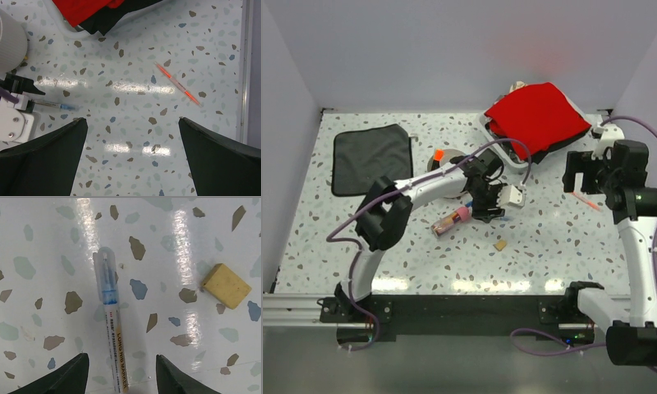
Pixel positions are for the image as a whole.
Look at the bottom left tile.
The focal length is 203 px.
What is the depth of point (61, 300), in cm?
17.0
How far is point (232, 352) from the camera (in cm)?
18.5
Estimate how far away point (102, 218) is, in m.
0.154
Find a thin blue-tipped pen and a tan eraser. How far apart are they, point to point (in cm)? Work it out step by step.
Thin blue-tipped pen: at (112, 333), depth: about 17.1 cm
Tan eraser: at (226, 285), depth: about 15.7 cm
Offset across the image: about 9.9 cm
Depth offset = 17.1 - 15.7 = 1.4 cm
Straight-line distance = sqrt(offset across the image^2 + depth offset^2) = sqrt(9.9^2 + 1.4^2) = 10.0 cm
